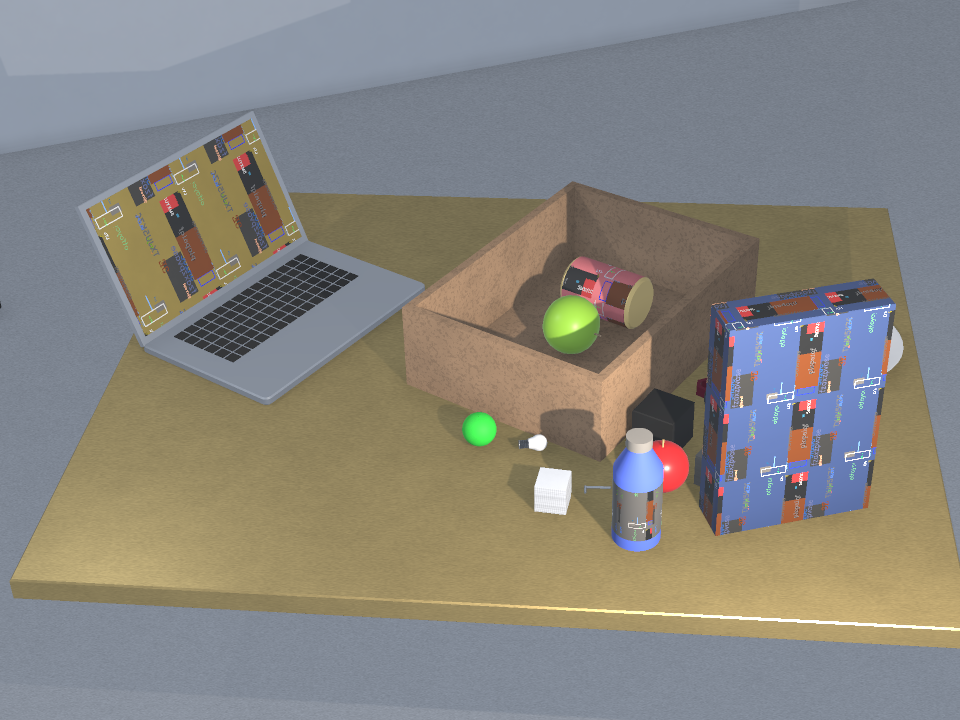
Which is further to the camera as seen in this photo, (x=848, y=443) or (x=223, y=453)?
(x=223, y=453)

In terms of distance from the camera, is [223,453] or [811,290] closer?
[811,290]

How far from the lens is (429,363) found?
2.10 metres

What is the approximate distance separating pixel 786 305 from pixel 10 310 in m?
2.22

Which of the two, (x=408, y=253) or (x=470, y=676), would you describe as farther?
(x=470, y=676)

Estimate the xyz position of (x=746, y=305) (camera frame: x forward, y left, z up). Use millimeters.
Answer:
(1762, -288, 59)

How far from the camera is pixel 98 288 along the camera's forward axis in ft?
11.79

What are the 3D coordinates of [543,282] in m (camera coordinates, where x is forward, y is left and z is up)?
(2.344, -0.091, 0.111)

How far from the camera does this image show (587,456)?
2013mm

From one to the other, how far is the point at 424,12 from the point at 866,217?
2.12m

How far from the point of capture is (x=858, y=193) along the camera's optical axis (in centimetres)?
385.0

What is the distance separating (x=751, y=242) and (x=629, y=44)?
2507 millimetres

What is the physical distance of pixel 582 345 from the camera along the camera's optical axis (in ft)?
7.08

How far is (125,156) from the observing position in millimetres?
4111

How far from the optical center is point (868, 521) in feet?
6.23

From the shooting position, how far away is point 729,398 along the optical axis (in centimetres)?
177.4

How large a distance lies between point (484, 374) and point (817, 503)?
442 millimetres
